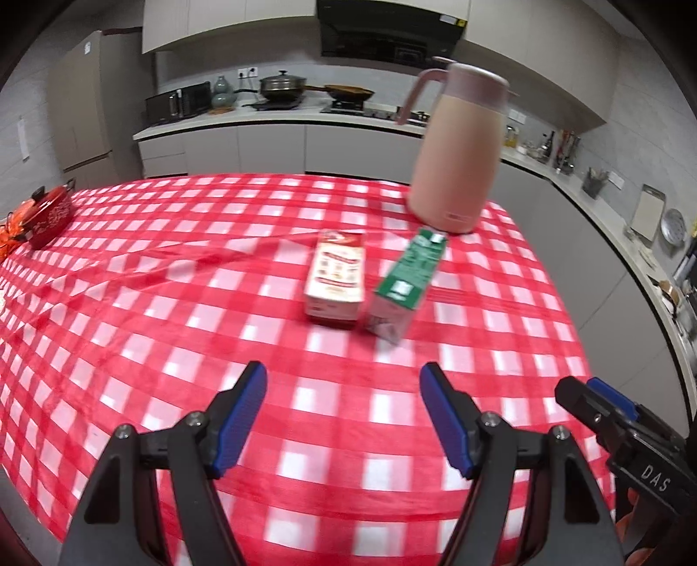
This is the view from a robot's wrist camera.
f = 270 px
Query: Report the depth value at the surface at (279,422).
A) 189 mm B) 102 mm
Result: A
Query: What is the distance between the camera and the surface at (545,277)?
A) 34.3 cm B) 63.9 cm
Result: A
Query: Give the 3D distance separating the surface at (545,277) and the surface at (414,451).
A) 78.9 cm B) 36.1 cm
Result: B
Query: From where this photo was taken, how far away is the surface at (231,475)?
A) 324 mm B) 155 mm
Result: B
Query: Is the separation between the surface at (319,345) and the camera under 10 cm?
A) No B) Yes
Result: A
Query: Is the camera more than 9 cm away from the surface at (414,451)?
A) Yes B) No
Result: A
